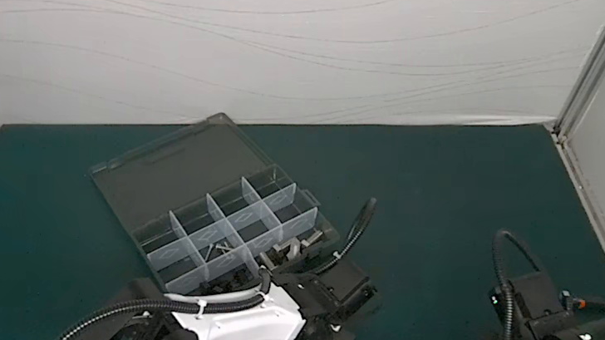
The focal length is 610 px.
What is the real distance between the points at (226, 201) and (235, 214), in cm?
7.5
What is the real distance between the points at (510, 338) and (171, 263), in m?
0.56
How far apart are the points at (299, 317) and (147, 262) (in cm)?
40.8
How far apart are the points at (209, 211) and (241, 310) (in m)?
0.51
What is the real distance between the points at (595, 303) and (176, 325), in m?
0.77
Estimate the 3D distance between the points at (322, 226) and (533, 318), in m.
0.45
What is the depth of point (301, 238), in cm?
104.8
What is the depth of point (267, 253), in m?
1.04
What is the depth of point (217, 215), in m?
1.06
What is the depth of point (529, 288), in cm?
66.2
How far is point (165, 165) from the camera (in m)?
1.20
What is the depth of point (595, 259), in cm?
106.0
